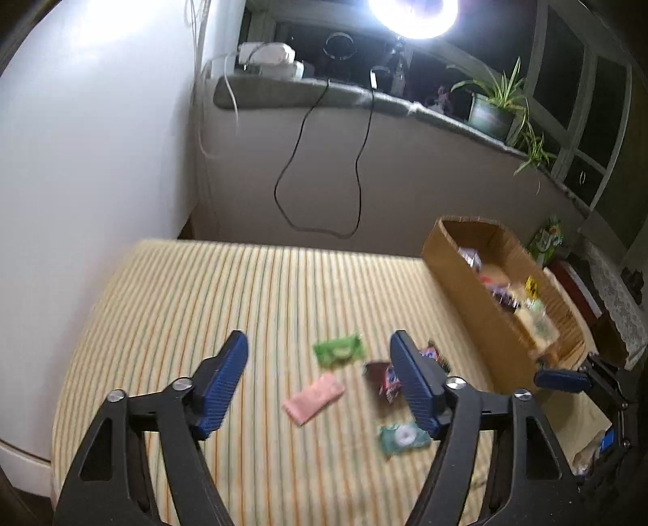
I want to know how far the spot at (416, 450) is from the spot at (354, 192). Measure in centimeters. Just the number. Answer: 53.5
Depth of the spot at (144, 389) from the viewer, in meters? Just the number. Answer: 0.146
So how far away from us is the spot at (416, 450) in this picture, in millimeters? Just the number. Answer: 148
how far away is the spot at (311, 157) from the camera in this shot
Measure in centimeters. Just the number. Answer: 50.1
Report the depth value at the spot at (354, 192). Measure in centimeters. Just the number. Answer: 57.2
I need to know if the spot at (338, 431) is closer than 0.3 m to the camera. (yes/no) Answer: Yes
